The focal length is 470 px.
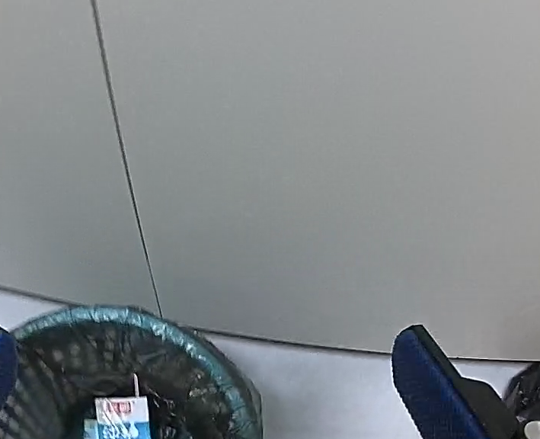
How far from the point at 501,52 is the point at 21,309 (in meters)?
0.698

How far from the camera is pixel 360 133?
24.6 cm

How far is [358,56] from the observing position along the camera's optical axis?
202mm

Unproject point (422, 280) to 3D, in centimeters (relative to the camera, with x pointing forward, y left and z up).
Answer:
(38.9, -13.2, -5.3)

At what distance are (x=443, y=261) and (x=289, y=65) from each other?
22.1cm

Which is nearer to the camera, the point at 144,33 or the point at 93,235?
the point at 144,33

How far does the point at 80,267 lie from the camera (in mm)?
448

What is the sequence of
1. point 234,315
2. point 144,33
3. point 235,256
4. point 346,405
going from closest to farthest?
point 144,33, point 235,256, point 234,315, point 346,405

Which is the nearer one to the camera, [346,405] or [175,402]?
[175,402]

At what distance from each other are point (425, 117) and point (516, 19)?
2.88 inches

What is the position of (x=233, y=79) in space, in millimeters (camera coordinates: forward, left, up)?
(222, 17, 68)

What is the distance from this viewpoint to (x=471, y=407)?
3.16 inches

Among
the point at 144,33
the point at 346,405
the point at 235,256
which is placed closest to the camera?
the point at 144,33

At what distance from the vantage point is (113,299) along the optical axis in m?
0.520

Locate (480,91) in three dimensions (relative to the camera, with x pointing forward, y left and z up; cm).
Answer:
(20.9, -10.5, 6.1)

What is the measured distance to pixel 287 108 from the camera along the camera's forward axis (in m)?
0.236

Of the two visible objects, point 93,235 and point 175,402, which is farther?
point 175,402

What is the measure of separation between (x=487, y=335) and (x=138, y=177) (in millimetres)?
431

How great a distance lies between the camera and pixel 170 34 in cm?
20.1

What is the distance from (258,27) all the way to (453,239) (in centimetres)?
21.6

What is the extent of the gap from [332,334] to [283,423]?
17.5cm

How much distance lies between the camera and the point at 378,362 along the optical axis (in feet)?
2.193

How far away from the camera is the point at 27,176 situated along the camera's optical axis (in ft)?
1.034
